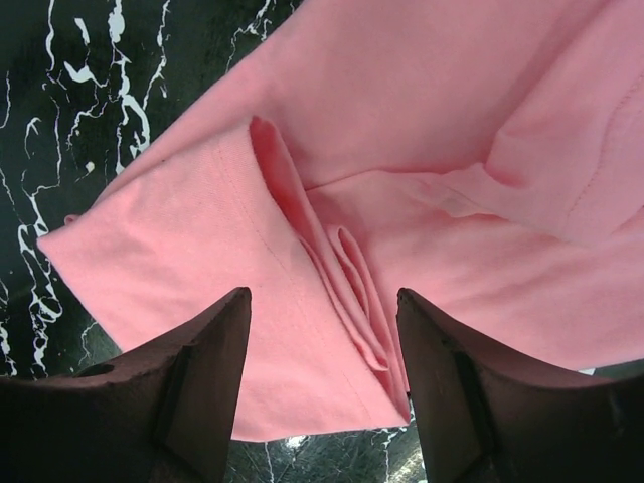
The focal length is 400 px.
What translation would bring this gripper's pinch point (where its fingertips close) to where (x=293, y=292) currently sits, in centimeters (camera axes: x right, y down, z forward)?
(-1.4, 0.3, 3.7)

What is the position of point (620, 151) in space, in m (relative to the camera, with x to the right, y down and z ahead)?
(0.095, -0.030, 0.125)

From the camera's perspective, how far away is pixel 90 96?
0.653 ft

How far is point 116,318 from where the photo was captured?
228 millimetres

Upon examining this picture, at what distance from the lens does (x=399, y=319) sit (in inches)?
5.76

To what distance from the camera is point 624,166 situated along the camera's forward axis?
0.127m

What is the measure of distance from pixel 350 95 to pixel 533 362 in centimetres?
11.8

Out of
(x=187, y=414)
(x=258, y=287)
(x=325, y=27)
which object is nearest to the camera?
(x=187, y=414)

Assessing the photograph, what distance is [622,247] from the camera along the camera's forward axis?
15.1 cm

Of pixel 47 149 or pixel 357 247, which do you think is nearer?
pixel 357 247

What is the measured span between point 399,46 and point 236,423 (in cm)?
22.1

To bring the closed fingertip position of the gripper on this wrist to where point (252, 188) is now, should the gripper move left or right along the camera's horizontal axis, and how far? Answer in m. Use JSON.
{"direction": "left", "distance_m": 0.029}

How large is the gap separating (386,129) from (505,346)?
0.323ft

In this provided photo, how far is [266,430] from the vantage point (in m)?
0.234

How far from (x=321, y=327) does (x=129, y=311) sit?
4.53 inches

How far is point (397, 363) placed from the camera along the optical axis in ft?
0.661

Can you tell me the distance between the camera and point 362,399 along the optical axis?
0.207m

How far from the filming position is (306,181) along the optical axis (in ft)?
0.569

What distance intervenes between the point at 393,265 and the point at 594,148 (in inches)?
3.41

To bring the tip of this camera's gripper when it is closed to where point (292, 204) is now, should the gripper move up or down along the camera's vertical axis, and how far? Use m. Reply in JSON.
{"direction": "up", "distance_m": 0.037}

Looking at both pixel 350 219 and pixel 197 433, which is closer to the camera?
pixel 197 433

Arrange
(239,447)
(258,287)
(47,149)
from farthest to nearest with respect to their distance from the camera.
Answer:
(239,447), (47,149), (258,287)

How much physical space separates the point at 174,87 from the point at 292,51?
0.213ft

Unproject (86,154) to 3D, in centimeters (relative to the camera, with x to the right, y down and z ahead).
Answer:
(-13.2, -5.0, 21.4)

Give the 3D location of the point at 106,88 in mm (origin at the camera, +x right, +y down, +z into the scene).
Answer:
(-110, -79, 194)

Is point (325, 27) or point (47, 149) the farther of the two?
point (47, 149)

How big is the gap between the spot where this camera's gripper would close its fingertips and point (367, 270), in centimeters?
3.8
